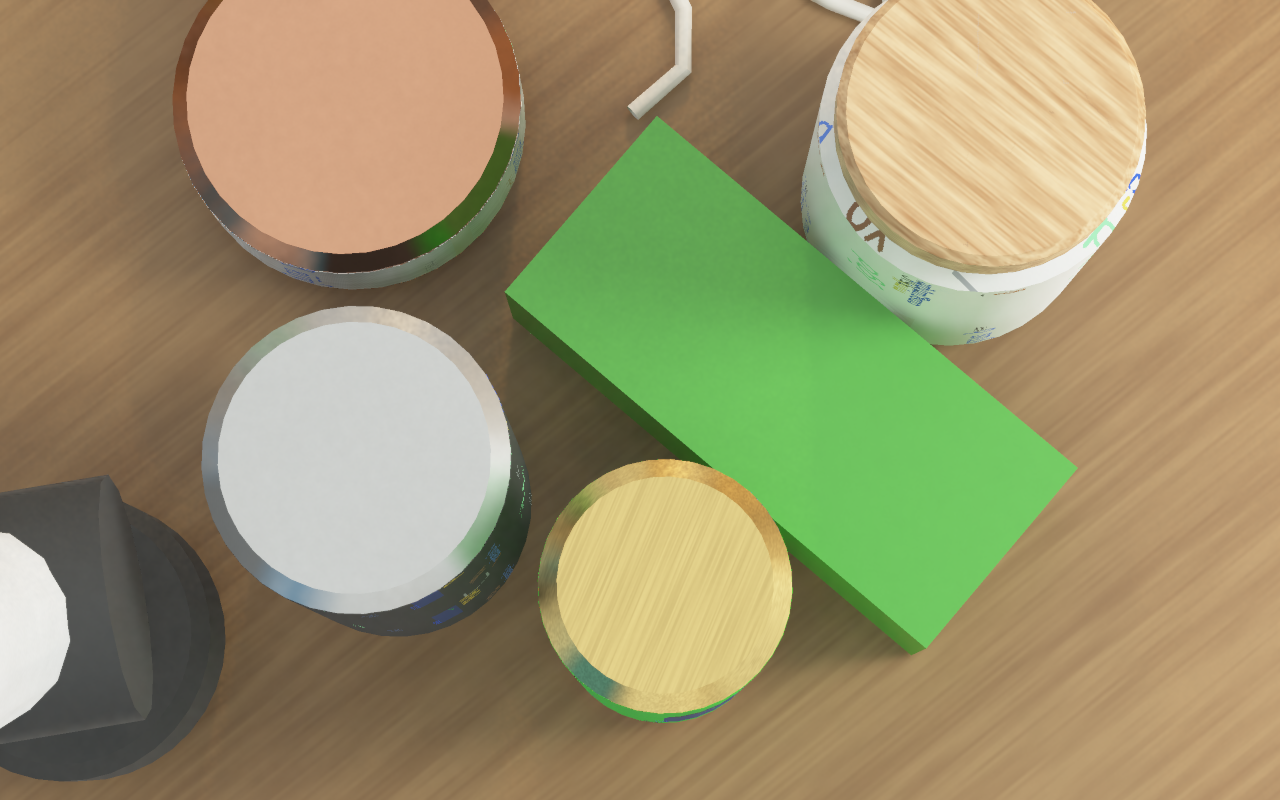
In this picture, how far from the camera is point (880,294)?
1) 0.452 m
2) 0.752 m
2
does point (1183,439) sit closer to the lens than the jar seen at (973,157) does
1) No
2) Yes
1
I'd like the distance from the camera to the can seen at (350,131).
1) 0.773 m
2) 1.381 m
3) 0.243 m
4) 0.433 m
1
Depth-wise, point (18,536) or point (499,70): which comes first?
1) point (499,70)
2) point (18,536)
2
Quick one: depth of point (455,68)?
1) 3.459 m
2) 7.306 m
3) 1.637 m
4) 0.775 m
4
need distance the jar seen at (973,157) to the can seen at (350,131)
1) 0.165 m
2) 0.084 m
1
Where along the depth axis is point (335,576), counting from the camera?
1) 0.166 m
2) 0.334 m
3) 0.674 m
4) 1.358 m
3
